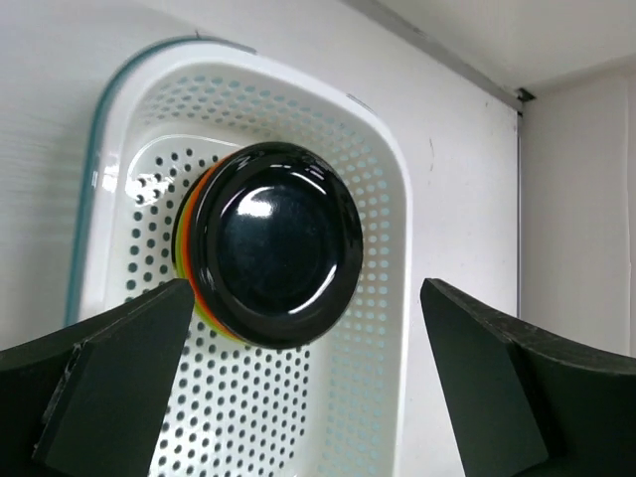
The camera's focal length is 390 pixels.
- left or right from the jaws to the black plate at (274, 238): left
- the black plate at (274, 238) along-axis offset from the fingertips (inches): 4
